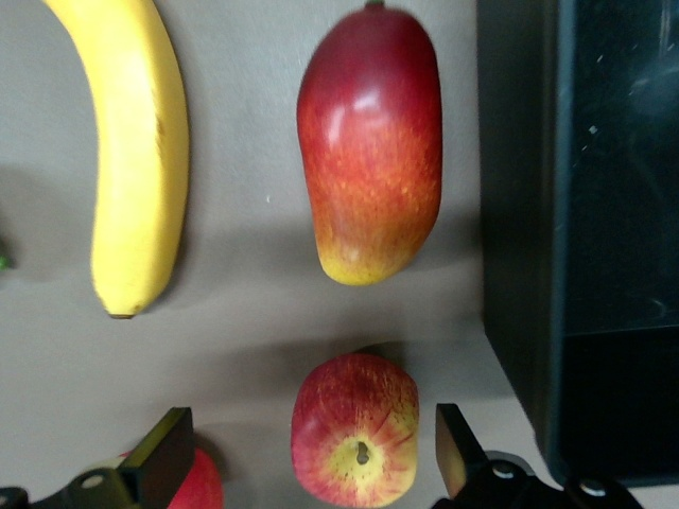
To widen the gap from the yellow banana, which vertical direction should the gripper move in the picture?
Answer:
down
For the yellow banana to reach the apple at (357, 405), which vertical direction in the image does it need to move?
Answer:
down
Can you confirm whether the gripper is to the right of the yellow banana? Return a boolean.
Answer:
true
The yellow banana doesn't move. Which way, right or left, does the apple need to travel in the image to reach it?
Answer:
left
